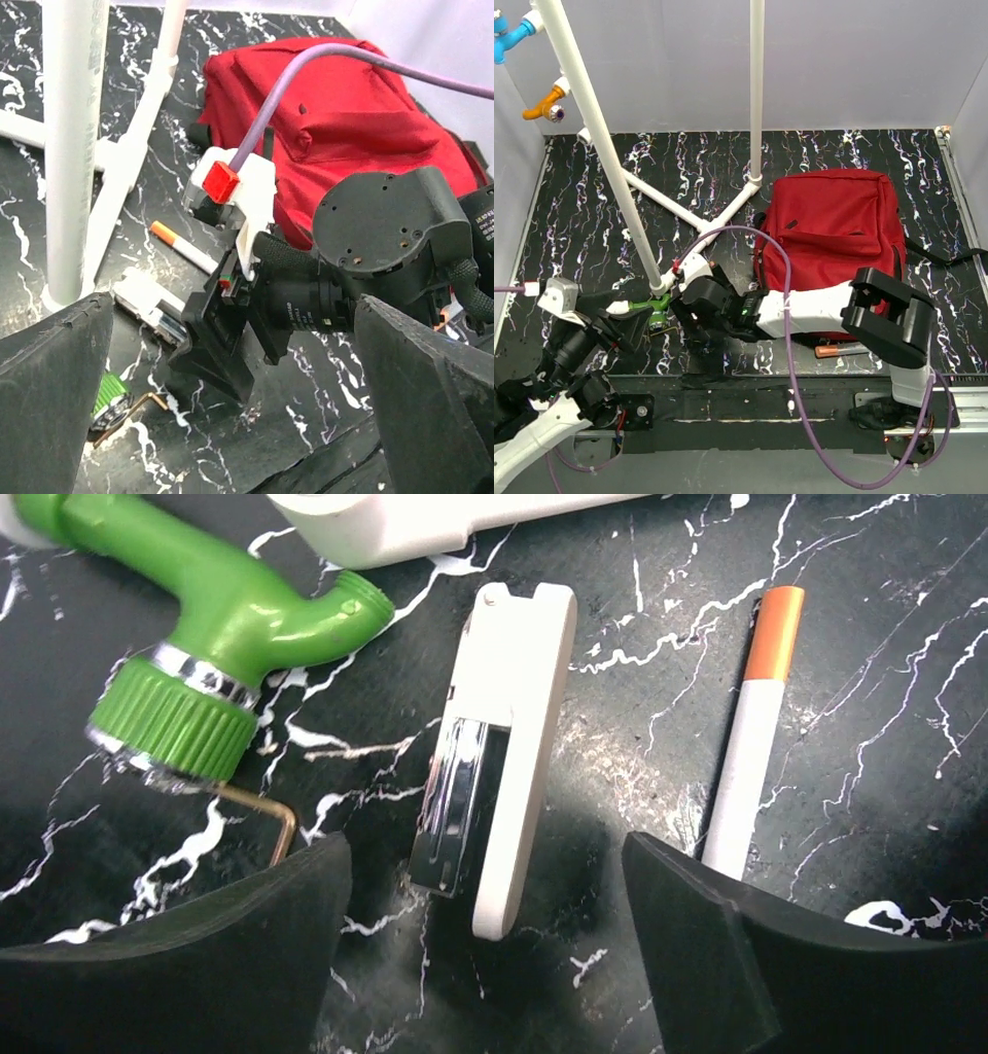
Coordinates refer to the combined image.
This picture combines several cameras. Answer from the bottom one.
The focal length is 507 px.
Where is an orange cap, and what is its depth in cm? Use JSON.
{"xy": [775, 634], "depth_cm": 15.8}
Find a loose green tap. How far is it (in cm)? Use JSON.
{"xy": [212, 647], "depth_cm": 14.0}
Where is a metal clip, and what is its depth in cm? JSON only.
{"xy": [458, 792], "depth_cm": 14.6}
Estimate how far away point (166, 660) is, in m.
0.136
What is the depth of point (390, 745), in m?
0.168
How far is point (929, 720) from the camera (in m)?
0.167
